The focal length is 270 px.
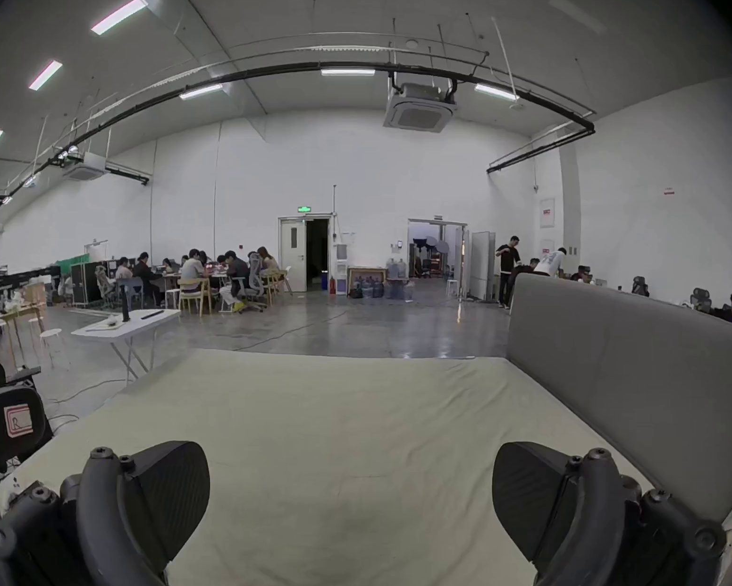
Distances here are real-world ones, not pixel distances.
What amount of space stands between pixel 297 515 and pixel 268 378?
0.766m

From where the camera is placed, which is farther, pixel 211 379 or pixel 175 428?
pixel 211 379

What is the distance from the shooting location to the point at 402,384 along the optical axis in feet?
3.792

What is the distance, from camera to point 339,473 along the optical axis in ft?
2.002

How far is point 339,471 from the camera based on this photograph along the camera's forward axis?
2.033 feet

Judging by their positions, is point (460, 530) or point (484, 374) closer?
point (460, 530)

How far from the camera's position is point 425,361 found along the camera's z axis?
143.2 centimetres

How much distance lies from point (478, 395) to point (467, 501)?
1.955 ft

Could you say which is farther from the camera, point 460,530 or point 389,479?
point 389,479

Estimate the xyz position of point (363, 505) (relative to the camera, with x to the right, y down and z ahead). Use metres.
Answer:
(0.001, 0.504, 0.506)

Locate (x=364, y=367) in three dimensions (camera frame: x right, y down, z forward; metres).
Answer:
(-0.008, 0.377, 1.333)

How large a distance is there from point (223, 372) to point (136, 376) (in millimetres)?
483

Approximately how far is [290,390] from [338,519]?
65.8 centimetres

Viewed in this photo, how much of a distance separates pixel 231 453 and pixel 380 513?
464mm

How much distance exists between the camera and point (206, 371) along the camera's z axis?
3.762 ft

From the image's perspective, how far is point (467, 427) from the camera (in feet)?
2.694

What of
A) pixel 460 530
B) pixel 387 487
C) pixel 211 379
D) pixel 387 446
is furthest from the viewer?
pixel 211 379

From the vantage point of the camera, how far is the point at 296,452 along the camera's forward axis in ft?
2.242

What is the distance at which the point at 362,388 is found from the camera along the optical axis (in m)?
1.110

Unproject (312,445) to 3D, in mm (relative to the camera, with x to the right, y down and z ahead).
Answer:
(-161, 465, 720)

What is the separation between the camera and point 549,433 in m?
0.731

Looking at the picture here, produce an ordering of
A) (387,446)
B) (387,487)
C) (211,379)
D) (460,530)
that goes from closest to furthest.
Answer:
(460,530), (387,487), (387,446), (211,379)

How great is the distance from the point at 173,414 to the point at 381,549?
84.5 cm
